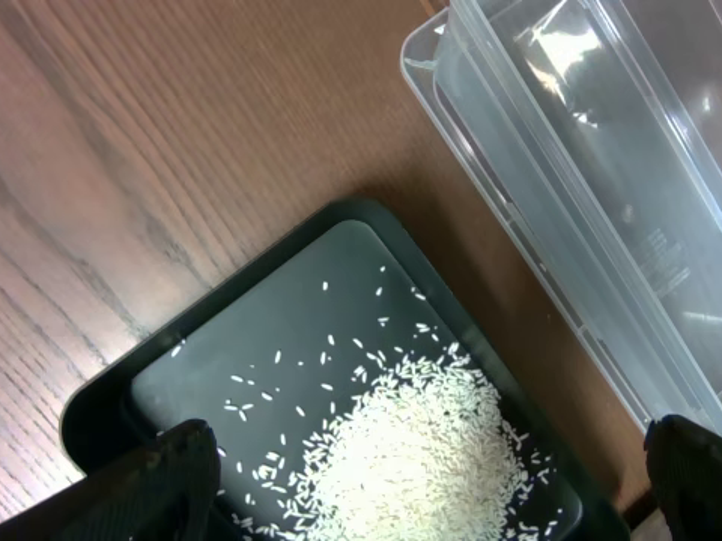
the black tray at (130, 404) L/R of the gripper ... left
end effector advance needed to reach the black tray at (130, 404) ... 0.130 m
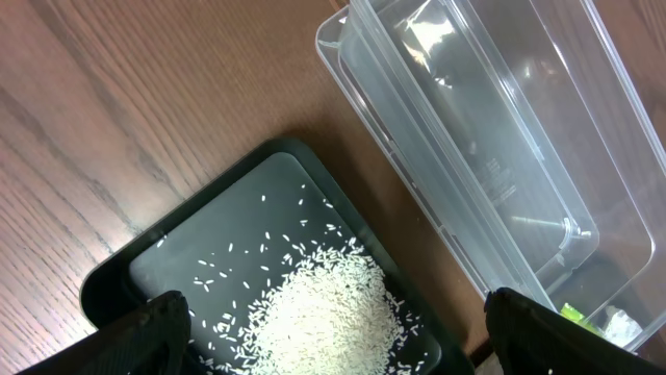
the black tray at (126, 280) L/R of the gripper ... left
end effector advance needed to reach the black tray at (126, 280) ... 0.130 m
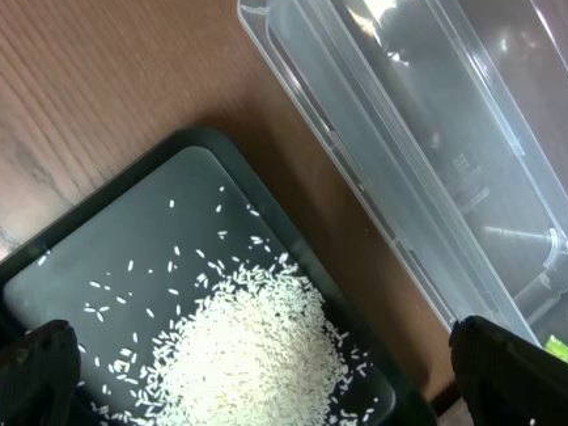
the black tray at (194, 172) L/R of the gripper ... left
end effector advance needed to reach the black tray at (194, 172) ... 0.184 m
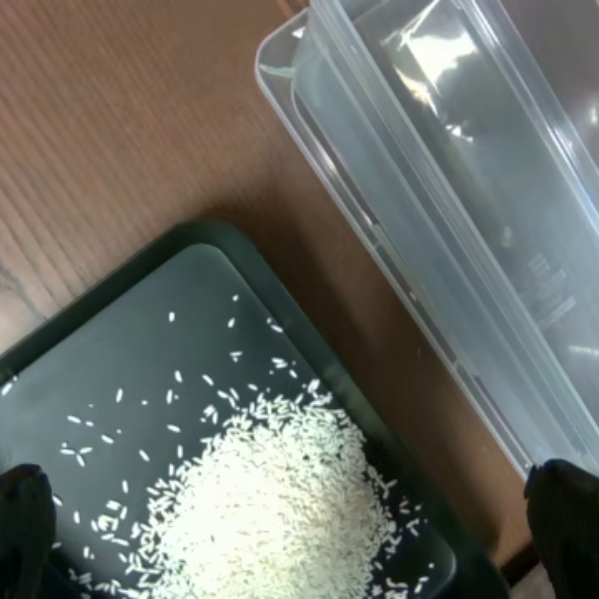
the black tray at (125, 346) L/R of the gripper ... left
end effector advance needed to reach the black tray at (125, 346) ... 0.163 m
